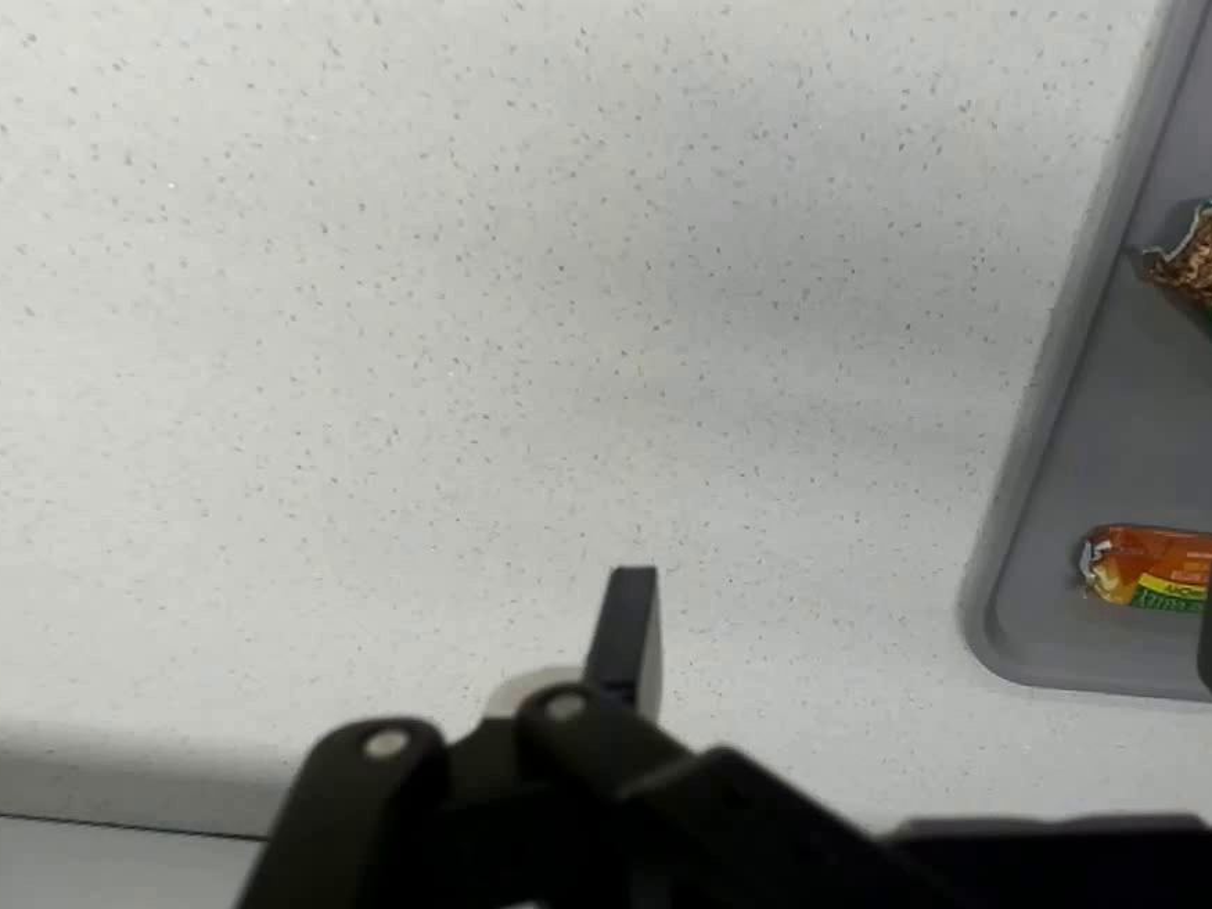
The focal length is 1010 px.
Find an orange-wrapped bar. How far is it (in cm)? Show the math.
Location: (1148, 567)
Edge pixels: (1189, 613), (1197, 530)
Apparent size = sqrt((1197 - 1189)^2 + (613 - 530)^2) = 83 px
True size: about 4.5 cm
Distance from the camera = focal length * true size / apparent size = 1010 * 4.5 / 83 = 54.8 cm
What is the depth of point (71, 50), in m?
0.404
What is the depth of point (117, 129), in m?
0.420
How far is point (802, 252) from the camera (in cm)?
46.3
